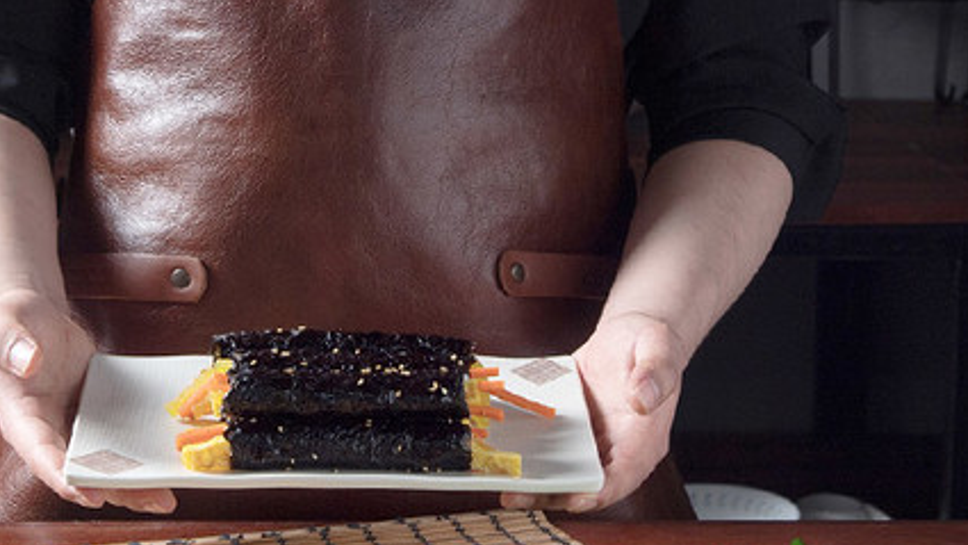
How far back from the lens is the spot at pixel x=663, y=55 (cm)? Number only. 174.0
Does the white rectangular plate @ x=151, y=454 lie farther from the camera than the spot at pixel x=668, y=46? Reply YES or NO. NO.
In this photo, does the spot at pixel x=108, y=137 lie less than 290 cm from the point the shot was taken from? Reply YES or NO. YES.
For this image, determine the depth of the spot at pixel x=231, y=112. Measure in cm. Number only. 166.7
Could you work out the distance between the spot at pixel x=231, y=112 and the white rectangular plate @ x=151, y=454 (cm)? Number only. 27.2
